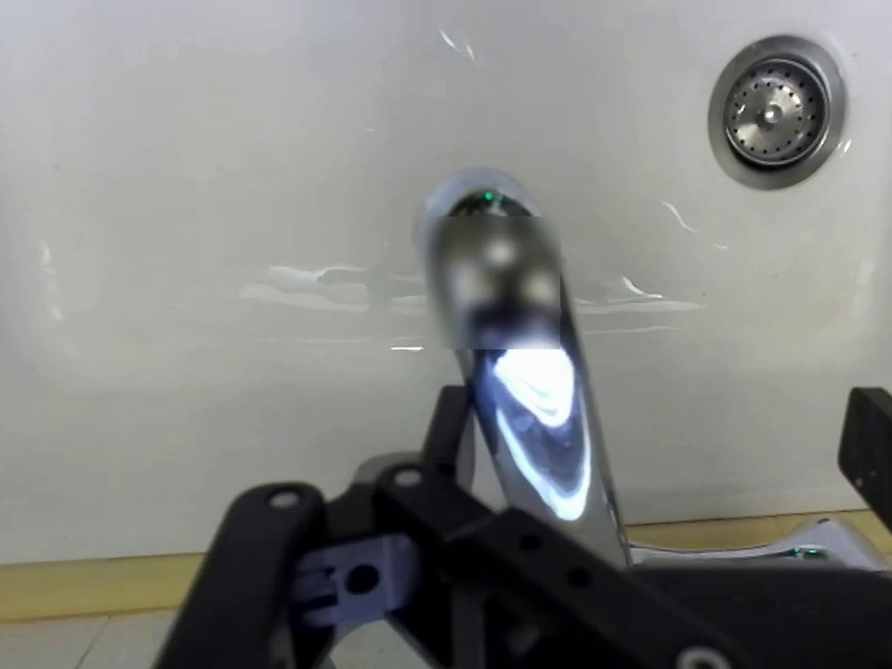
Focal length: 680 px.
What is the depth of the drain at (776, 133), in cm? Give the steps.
Real size ≈ 10.8 cm
Endpoints: (776, 37), (776, 188)
Apparent size = 188 − 37 = 151 px
Distance = focal length × real size ÷ apparent size = 680 × 10.8 ÷ 151 = 48.6 cm
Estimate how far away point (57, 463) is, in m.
0.429
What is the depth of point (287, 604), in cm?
9.0
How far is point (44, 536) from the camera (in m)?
0.388
